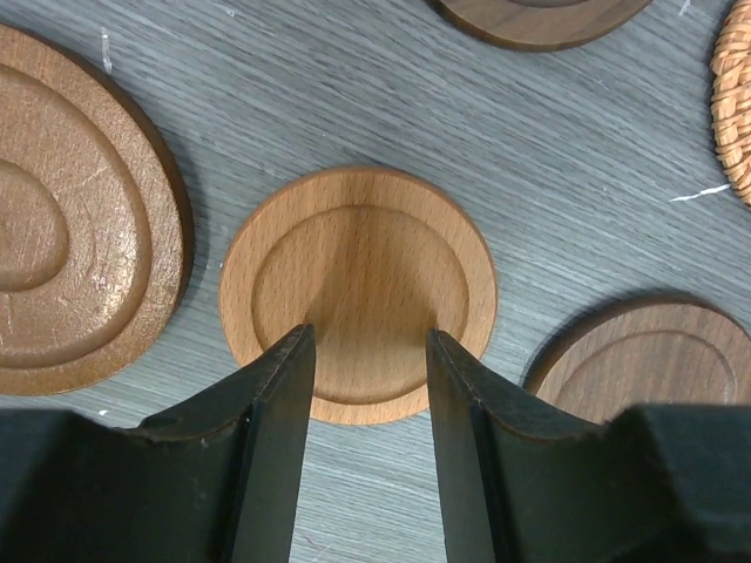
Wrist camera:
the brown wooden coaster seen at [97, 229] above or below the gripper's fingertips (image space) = above
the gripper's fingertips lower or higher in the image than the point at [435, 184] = lower
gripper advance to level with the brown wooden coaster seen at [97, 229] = 14 mm
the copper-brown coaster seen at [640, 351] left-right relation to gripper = right
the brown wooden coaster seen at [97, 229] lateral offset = left by 78 mm
